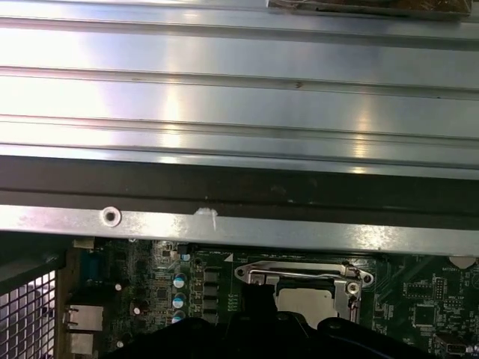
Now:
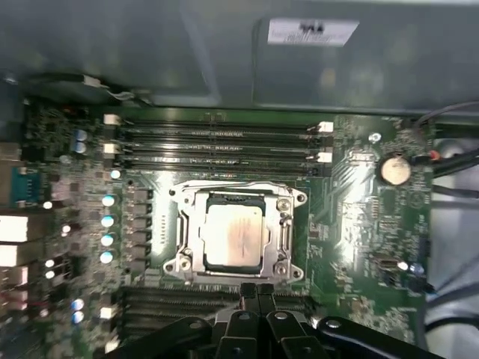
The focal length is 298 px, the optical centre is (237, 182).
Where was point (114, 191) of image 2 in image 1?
[181, 270]
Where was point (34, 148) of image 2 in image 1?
hidden
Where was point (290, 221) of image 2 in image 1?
[357, 303]
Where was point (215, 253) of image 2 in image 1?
hidden
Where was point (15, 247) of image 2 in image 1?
[91, 336]
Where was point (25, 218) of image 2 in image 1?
[101, 308]
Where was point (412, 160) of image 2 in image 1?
hidden
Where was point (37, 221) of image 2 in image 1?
[110, 306]
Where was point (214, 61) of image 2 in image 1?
hidden
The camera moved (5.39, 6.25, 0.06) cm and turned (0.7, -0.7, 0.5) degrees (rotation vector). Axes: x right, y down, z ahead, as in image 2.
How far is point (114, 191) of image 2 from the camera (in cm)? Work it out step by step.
Match in image 1: (181, 270)
Lens distortion: small
Without the rotation = (181, 270) rotated by (-0.7, 0.7, -0.5) degrees = (185, 274)
Disparity in y = 274 − 191 = 83 px
Pixels from centre = 274 − 182 = 92 px
Depth = (focal length × move down − pixels from centre × move ahead) ÷ disparity = (298 × 6.25 − 92 × 0.06) ÷ 83 = (1862.5 − 5.52) ÷ 83 = 1856.98 ÷ 83 = 22.4 cm
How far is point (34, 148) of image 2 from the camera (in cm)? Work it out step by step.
Match in image 1: hidden, so can't triangulate
Depth ≈ 21.3 cm
